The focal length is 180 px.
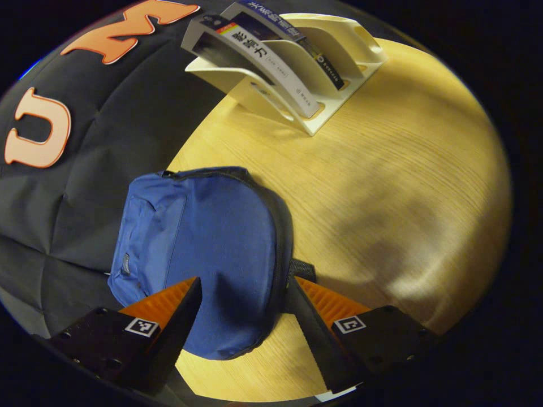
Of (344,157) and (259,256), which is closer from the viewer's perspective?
(259,256)

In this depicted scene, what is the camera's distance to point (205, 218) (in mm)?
211

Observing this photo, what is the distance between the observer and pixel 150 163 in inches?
20.03

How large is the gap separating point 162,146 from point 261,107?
1.374 ft

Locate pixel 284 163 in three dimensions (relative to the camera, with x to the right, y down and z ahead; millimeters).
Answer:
(21, -69, 267)

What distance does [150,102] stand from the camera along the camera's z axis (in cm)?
36.1

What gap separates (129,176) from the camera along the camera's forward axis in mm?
483

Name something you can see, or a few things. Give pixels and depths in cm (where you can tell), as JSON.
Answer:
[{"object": "pale wooden table", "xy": [386, 215], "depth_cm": 15.9}, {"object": "blue schoolbag", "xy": [210, 254], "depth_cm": 18.5}, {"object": "cream bookshelf", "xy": [343, 60]}]

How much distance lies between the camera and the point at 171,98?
396mm

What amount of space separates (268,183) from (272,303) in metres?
0.182

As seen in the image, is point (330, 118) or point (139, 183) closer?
point (330, 118)

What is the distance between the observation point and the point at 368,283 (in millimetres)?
143

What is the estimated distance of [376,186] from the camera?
0.176 metres

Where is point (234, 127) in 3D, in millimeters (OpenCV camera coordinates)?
(-80, -206, 388)

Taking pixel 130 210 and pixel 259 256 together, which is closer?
pixel 259 256

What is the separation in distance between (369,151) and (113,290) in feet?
1.788

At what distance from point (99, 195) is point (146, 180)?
0.384 meters

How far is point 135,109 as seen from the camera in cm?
34.4
